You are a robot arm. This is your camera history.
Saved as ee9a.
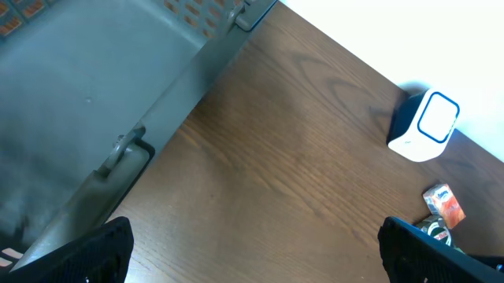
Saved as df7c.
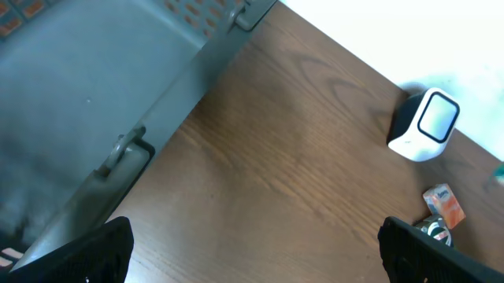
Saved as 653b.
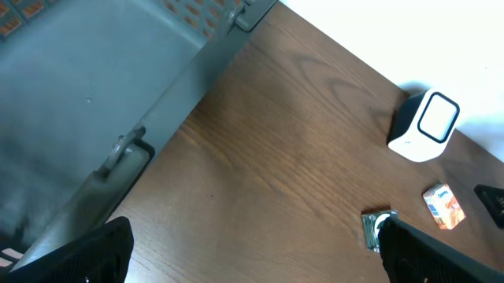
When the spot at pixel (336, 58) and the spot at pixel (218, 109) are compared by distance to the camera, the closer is the spot at pixel (218, 109).
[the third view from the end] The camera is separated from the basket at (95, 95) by 36.9 centimetres.
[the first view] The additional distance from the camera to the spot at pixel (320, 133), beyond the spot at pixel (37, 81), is 13.1 centimetres.
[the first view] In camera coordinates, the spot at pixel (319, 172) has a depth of 46.2 centimetres.
